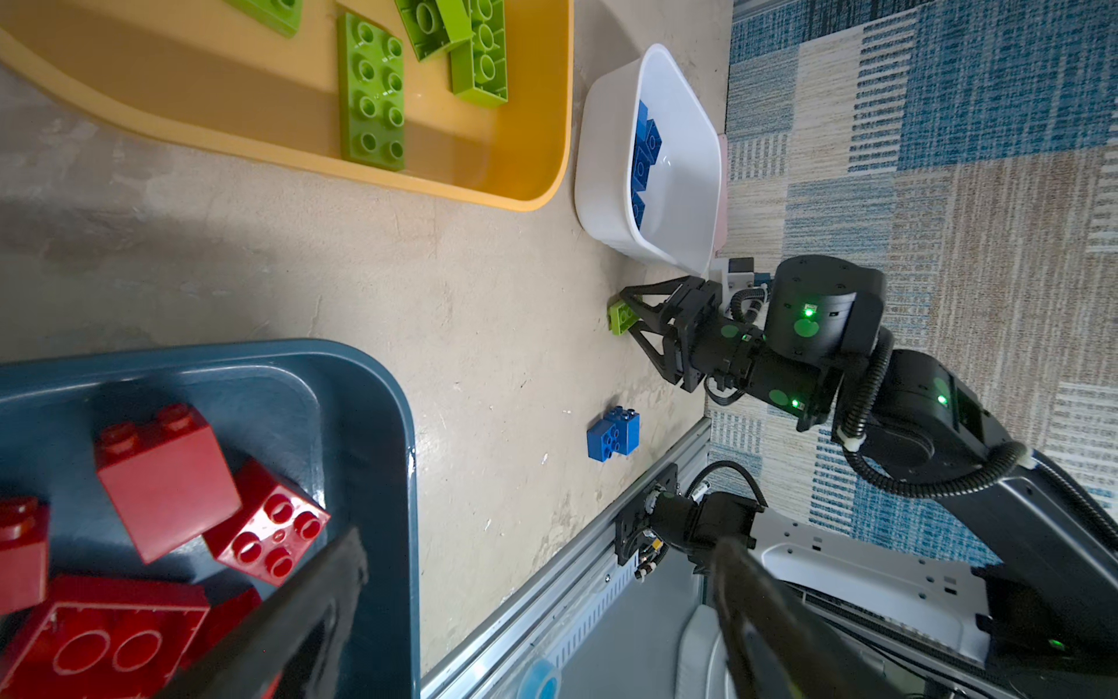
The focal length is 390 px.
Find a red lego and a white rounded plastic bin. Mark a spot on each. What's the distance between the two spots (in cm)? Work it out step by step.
Red lego: pixel (165, 476), depth: about 14.0 cm
White rounded plastic bin: pixel (673, 239), depth: about 50.1 cm
Offset across the image: about 34.7 cm
Depth offset = 50.1 - 14.0 = 36.1 cm
Total distance = sqrt(offset across the image^2 + depth offset^2) = sqrt(34.7^2 + 36.1^2) = 50.1 cm
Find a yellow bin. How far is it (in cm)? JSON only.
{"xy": [176, 69], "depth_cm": 15.2}
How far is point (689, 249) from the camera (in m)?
0.512
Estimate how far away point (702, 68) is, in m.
0.592
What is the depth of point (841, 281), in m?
0.276
